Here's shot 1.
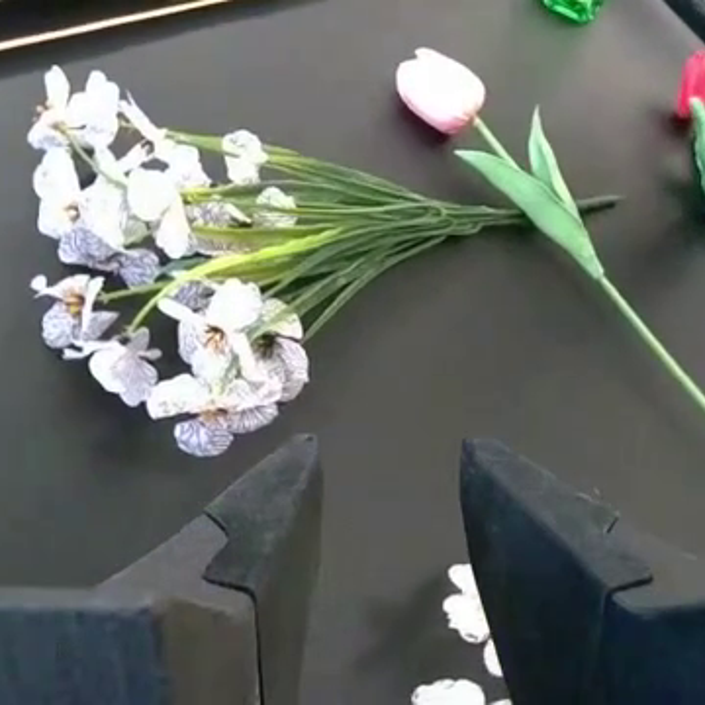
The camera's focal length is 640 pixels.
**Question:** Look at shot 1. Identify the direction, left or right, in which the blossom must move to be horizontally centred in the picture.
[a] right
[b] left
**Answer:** a

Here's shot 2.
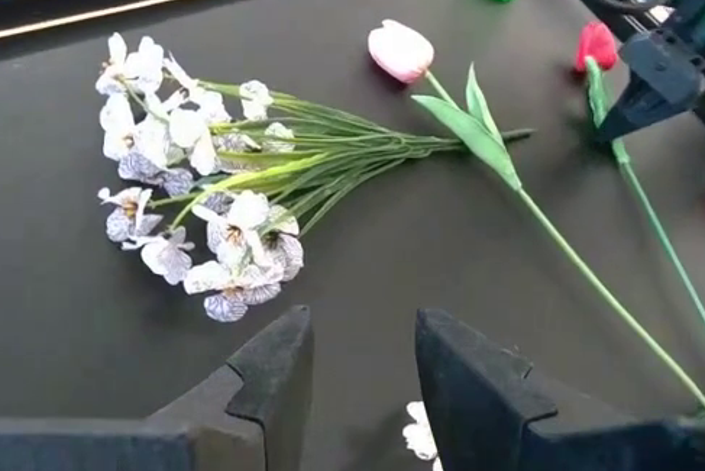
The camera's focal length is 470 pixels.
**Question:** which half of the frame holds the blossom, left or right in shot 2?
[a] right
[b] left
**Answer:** b

